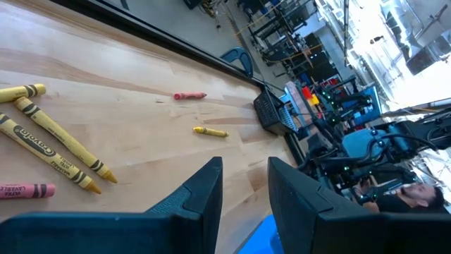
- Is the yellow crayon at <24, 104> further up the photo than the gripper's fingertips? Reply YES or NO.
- YES
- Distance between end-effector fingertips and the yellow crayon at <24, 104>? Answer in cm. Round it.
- About 17 cm
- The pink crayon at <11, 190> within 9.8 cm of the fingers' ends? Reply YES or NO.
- NO
